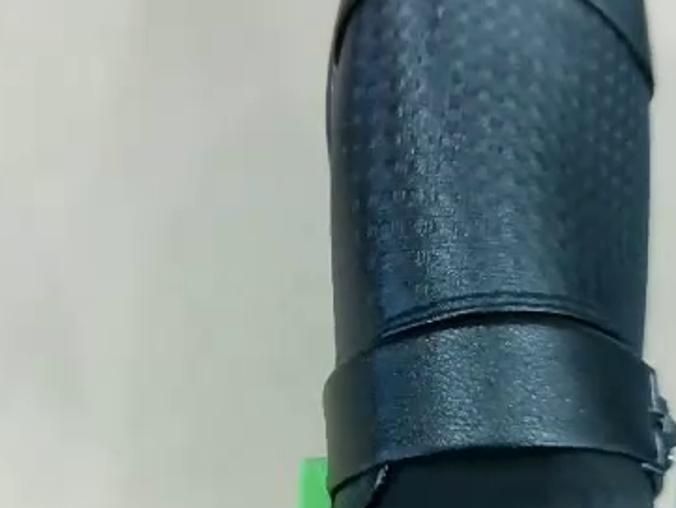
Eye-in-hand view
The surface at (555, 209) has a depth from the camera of 11 centimetres.
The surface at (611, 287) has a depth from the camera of 11 centimetres.
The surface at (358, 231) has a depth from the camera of 12 centimetres.
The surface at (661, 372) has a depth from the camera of 26 centimetres.
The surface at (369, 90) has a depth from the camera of 12 centimetres.
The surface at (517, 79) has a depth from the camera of 12 centimetres.
